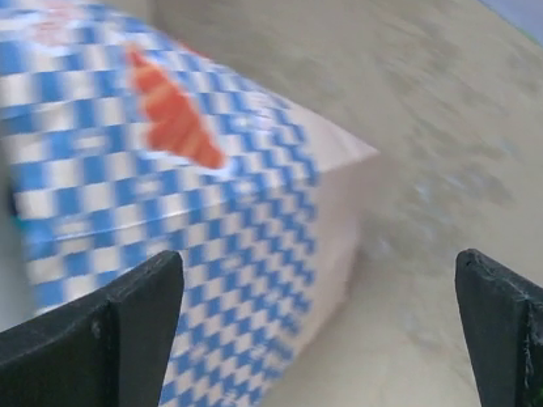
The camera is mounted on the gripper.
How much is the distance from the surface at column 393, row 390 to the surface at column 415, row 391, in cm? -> Approximately 1.9 cm.
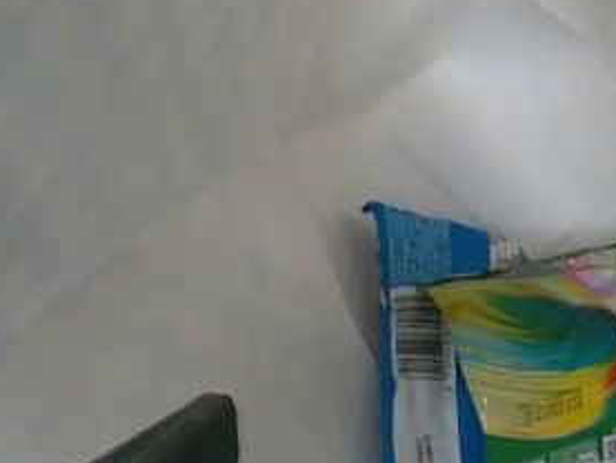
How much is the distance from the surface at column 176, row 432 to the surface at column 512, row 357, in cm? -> Approximately 16.2 cm.
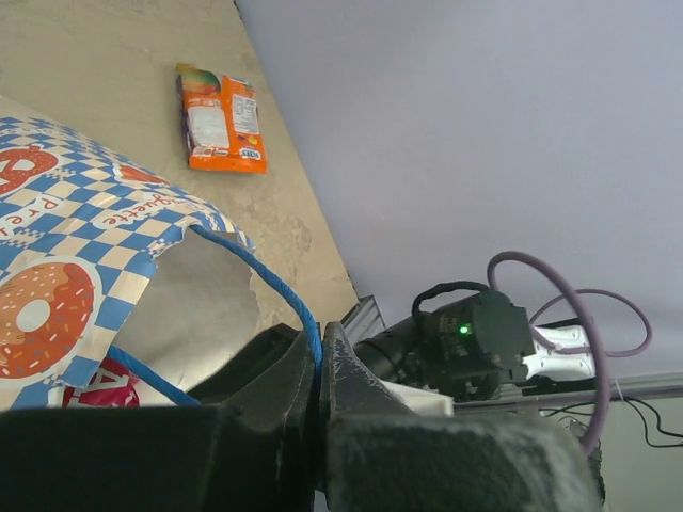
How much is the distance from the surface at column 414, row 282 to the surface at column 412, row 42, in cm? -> Approximately 48.9 cm.
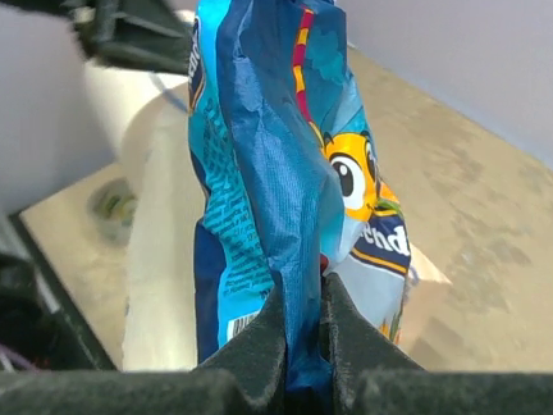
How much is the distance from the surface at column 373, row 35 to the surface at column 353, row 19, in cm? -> Approximately 5.7 cm.
